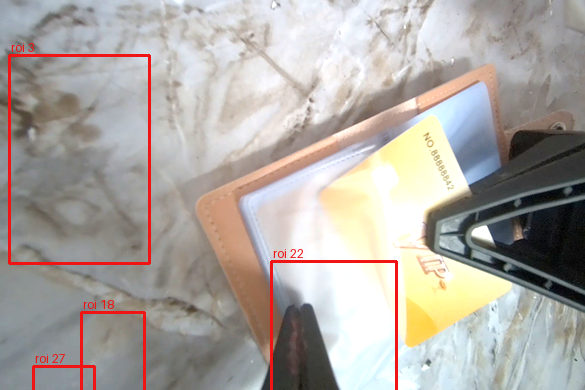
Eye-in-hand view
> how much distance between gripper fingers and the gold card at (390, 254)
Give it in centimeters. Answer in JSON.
{"answer_cm": 4.4}
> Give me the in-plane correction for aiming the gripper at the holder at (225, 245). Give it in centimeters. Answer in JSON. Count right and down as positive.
{"right_cm": -2.7, "down_cm": -2.7}
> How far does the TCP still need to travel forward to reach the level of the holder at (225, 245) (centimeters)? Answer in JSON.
{"answer_cm": 0.8}
